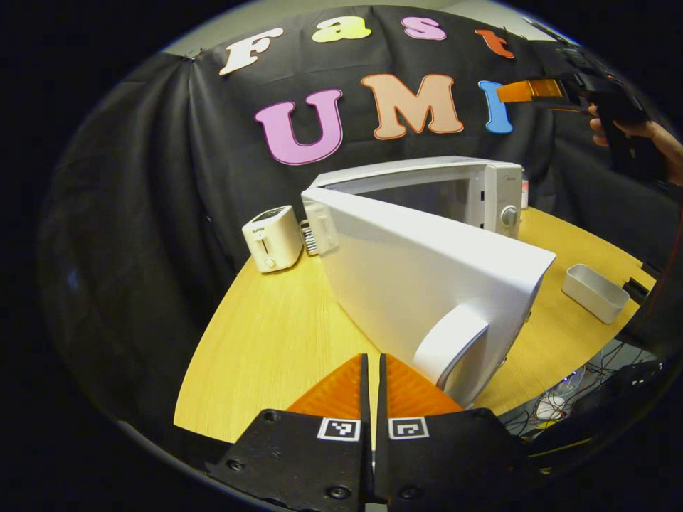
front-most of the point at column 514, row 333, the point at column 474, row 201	point at column 514, row 333
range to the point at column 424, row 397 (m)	0.083
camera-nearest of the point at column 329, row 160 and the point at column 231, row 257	point at column 329, row 160
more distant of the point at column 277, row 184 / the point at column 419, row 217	point at column 277, row 184
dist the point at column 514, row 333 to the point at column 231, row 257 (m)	0.951
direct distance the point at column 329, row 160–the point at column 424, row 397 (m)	0.757
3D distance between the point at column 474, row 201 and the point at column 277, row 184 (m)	0.628
